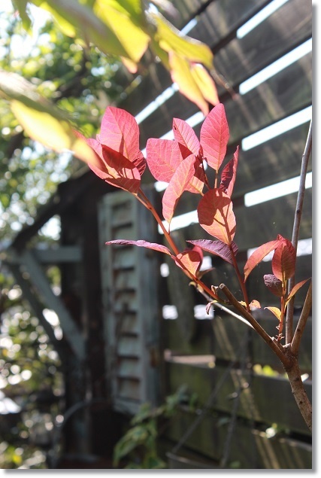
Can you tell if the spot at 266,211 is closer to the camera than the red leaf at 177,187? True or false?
false

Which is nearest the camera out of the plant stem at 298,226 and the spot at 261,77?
the plant stem at 298,226

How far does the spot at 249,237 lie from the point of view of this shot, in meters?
about 1.224 metres

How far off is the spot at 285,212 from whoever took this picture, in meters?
about 1.124 metres

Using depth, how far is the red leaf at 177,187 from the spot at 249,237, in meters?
about 0.453 metres

